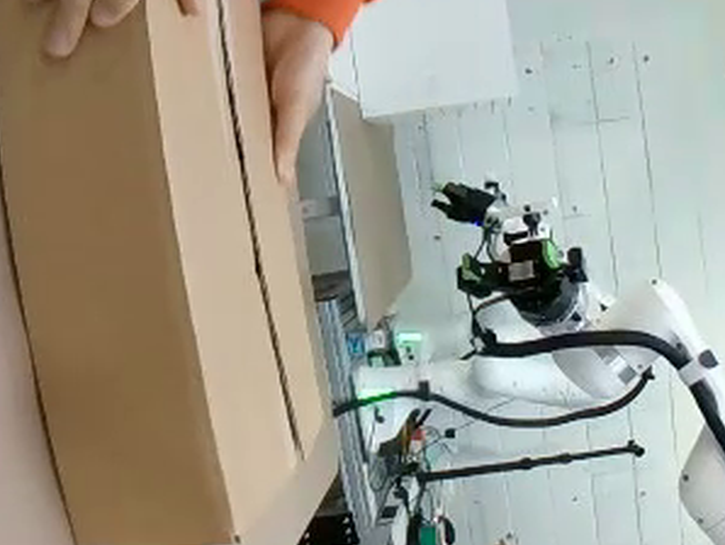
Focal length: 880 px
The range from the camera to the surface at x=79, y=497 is 476 mm.
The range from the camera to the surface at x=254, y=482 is 501 mm.
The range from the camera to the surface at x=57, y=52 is 430 mm.
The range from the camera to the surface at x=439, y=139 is 3260 mm.
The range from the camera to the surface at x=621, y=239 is 3205 mm.
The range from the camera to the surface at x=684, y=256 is 3165 mm.
